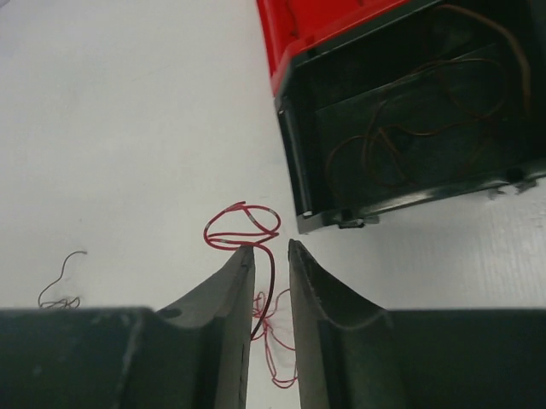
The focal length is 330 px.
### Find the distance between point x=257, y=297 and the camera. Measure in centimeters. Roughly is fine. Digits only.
32

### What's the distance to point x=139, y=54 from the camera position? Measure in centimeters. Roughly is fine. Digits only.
43

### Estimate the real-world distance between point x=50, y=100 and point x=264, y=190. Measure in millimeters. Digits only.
430

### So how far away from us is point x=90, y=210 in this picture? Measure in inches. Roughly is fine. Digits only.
18

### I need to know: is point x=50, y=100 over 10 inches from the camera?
Yes

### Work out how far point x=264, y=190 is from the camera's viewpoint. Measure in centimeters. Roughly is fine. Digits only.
32

